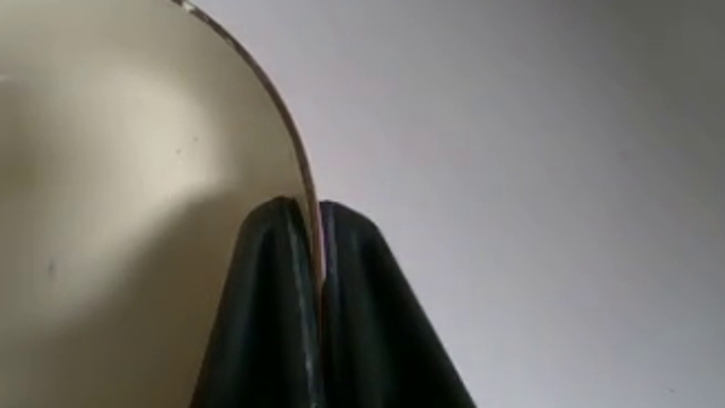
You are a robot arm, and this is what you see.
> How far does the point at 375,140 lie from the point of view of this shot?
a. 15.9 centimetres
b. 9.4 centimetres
a. 15.9 centimetres
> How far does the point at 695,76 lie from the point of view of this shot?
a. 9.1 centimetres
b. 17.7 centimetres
b. 17.7 centimetres
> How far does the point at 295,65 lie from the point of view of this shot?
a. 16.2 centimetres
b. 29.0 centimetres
a. 16.2 centimetres
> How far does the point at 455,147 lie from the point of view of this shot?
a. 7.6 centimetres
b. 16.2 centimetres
b. 16.2 centimetres
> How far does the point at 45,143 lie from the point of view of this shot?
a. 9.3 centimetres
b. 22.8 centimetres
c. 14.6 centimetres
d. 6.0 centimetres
c. 14.6 centimetres
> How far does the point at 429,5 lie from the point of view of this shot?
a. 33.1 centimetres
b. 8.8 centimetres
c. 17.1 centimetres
c. 17.1 centimetres
